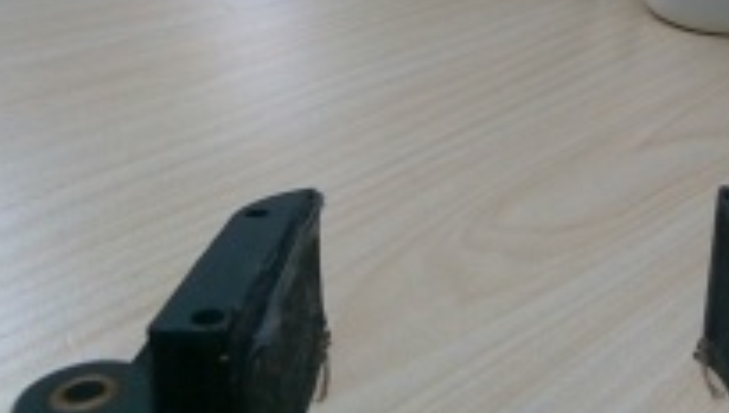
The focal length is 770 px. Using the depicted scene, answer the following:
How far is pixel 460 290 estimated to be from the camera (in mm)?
199

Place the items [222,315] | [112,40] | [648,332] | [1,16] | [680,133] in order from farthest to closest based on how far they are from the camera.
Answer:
1. [1,16]
2. [112,40]
3. [680,133]
4. [648,332]
5. [222,315]

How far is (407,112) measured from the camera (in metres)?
0.29

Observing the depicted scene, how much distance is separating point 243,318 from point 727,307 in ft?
0.19

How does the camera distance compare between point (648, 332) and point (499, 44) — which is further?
point (499, 44)

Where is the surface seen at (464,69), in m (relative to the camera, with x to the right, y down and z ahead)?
(0.042, -0.057, 0.317)

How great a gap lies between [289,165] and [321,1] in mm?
163

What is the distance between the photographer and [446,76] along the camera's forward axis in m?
0.31

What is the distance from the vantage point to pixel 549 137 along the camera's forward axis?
0.27 metres

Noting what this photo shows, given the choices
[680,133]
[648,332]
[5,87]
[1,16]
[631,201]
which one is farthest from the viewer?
[1,16]

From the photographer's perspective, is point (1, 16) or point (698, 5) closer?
point (698, 5)

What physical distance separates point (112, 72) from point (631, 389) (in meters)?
0.25

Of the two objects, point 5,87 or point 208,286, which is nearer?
point 208,286

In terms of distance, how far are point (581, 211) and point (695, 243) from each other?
0.112 ft

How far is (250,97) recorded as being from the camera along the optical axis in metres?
0.30

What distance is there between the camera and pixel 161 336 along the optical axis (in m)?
0.07

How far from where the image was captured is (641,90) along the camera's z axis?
0.961 ft

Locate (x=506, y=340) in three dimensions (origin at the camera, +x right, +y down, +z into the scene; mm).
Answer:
(35, 32, 183)

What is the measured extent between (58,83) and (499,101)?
0.571 feet

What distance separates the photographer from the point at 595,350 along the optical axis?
0.585ft

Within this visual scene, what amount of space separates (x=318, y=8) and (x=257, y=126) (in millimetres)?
123

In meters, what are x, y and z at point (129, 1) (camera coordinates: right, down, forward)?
(-0.116, -0.103, 0.400)

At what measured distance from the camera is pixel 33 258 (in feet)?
0.73
